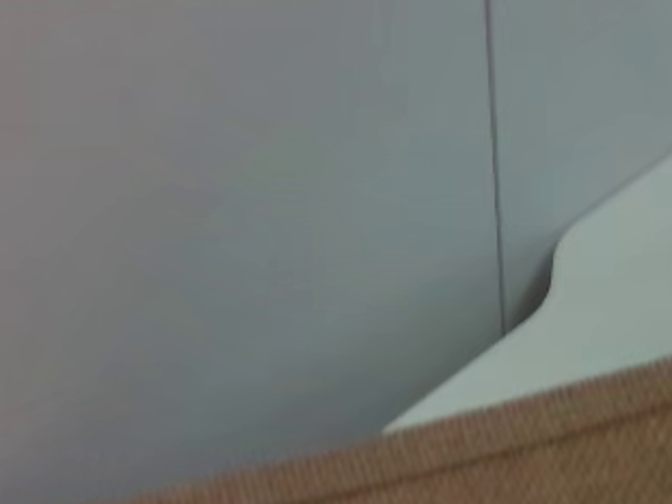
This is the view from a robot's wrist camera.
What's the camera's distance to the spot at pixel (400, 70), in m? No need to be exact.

0.39

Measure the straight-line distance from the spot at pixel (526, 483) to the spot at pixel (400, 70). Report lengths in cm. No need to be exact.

13

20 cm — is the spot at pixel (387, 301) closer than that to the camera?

no

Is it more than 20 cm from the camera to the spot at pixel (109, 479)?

yes

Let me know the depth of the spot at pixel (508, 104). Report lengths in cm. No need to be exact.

44

